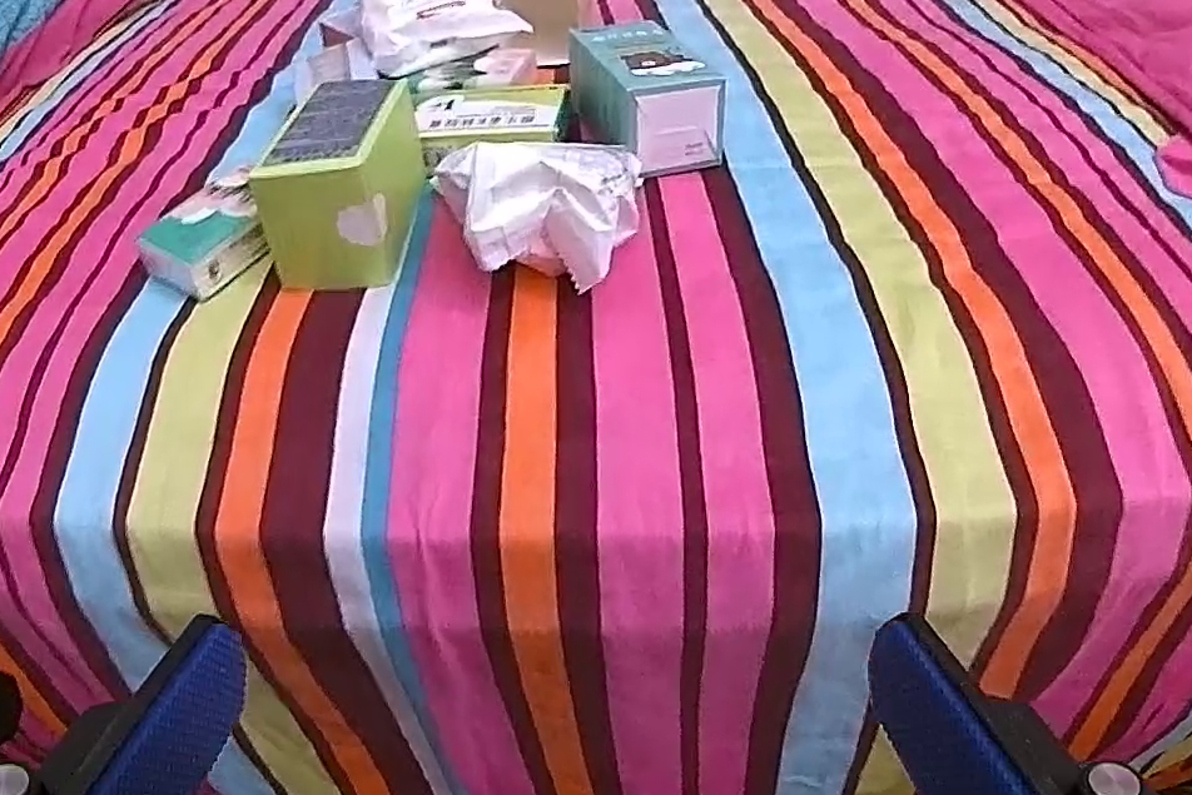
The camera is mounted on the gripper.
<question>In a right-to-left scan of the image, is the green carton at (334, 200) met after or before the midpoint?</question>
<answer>After</answer>
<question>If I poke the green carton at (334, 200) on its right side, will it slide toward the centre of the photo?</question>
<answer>No</answer>
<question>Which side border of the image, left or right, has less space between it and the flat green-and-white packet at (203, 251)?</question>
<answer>Left</answer>
